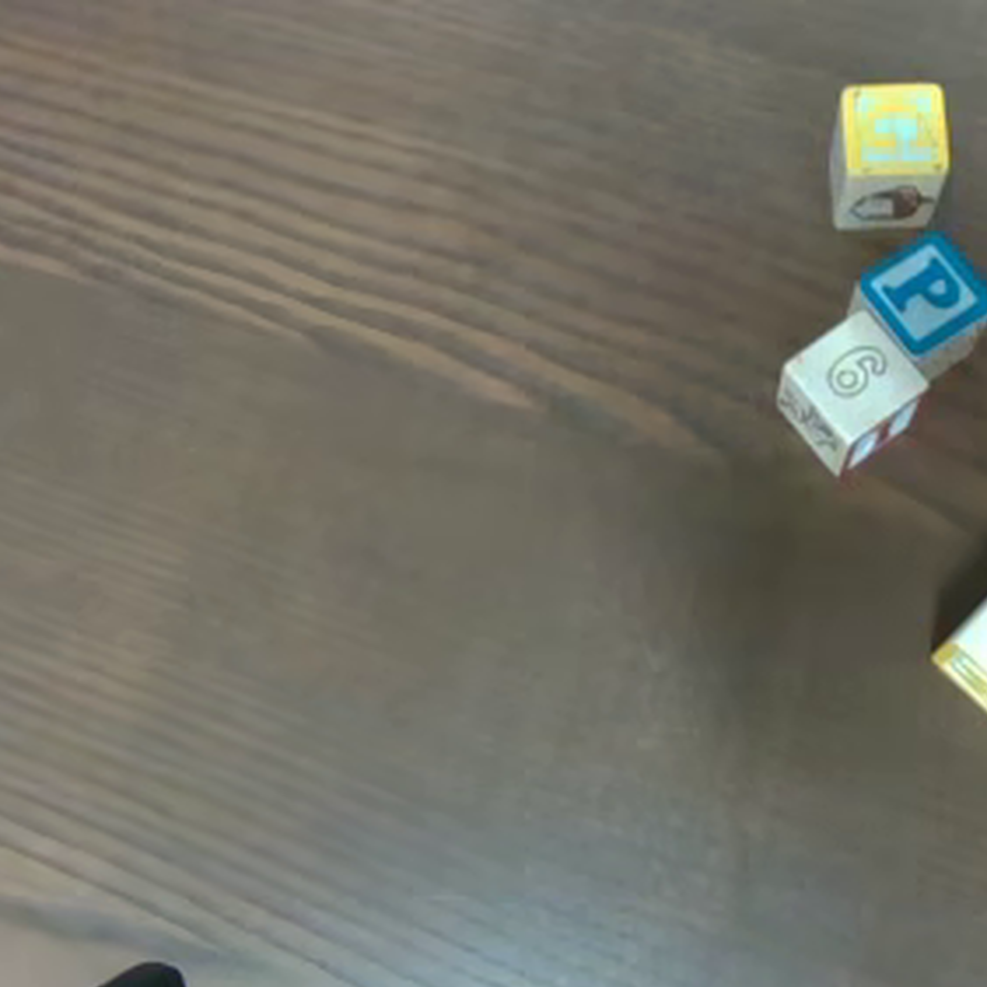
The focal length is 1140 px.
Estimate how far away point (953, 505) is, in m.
0.343
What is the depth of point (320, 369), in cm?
36.0
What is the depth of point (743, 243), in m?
0.364
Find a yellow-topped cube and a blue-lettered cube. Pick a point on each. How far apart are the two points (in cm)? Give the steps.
Yellow-topped cube: at (890, 138), depth ≈ 33.6 cm
Blue-lettered cube: at (929, 295), depth ≈ 32.4 cm
Offset in the image plane ≈ 5.1 cm
Depth offset = 33.6 - 32.4 = 1.2 cm
Distance = sqrt(offset in the image plane^2 + depth offset^2) = sqrt(5.1^2 + 1.2^2) = 5.2 cm
